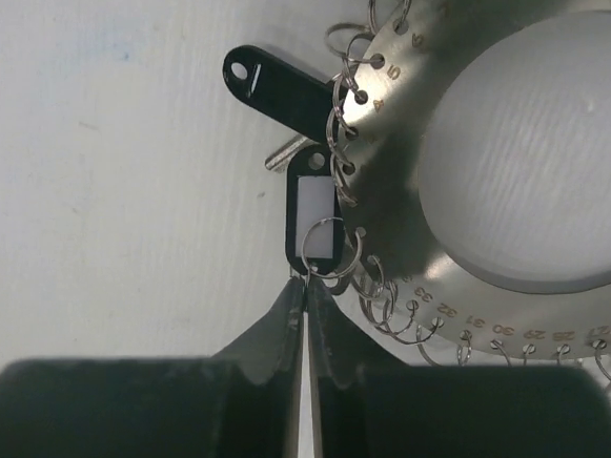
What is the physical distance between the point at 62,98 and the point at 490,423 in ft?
0.68

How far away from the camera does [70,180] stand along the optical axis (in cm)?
19.4

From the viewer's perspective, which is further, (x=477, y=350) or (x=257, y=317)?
(x=257, y=317)

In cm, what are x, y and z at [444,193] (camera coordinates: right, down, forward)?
(4.9, -1.3, 14.6)

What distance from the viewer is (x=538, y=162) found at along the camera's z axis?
0.439 ft

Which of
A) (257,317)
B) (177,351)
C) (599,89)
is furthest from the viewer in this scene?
(177,351)

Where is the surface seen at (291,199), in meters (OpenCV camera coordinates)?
(-0.005, -0.011, 0.152)

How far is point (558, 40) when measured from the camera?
12.3 cm

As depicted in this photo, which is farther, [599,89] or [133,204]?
[133,204]

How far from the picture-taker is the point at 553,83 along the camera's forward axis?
0.13 meters

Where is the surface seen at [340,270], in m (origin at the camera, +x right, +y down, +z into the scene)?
(0.014, 0.016, 0.162)

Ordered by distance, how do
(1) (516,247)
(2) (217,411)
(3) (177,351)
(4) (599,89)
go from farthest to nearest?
(3) (177,351)
(1) (516,247)
(4) (599,89)
(2) (217,411)

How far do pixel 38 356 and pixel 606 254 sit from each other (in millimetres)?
290

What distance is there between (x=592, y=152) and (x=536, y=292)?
0.166ft

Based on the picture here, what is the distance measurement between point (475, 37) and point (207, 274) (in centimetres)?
14.0

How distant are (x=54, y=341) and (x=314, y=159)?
19.3cm

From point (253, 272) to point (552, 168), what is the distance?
120 millimetres

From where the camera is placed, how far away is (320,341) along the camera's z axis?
3.45 inches

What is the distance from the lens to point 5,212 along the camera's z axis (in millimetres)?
213

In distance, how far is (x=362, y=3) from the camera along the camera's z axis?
0.14 metres

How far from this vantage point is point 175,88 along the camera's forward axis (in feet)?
0.54

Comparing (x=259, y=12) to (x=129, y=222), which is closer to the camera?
(x=259, y=12)

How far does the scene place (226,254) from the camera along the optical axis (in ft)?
0.59
